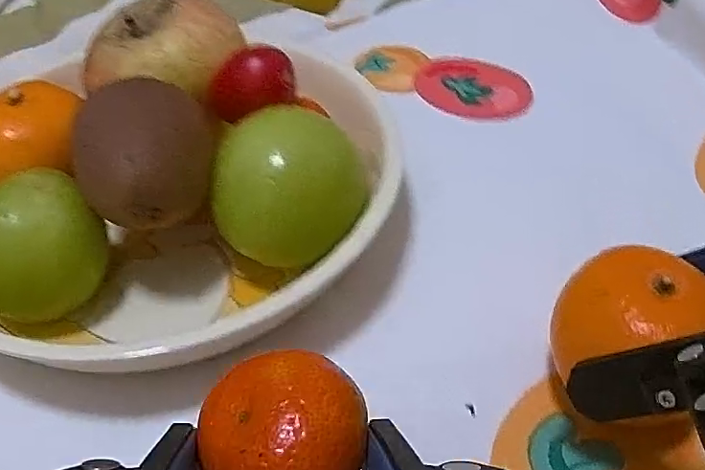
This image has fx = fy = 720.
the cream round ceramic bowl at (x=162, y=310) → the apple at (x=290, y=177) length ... 0.065 m
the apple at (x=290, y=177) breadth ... 0.052 m
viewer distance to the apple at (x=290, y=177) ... 0.233 m
